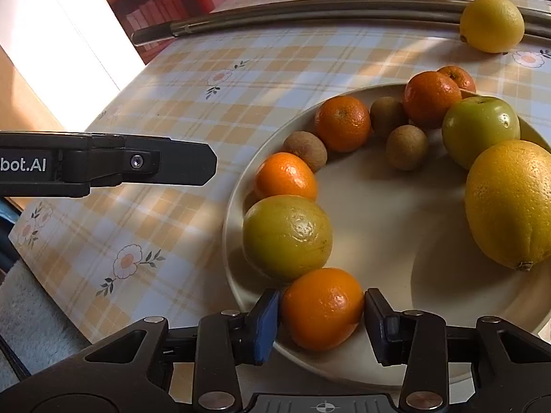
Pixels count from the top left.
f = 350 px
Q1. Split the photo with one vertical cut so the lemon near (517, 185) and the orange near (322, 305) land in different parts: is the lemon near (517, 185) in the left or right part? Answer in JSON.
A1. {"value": "right"}

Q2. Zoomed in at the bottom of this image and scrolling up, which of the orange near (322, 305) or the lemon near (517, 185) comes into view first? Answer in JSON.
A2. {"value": "the orange"}

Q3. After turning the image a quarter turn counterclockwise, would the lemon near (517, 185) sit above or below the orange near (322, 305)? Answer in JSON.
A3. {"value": "above"}

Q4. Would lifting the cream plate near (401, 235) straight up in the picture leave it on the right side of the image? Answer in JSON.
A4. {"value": "yes"}

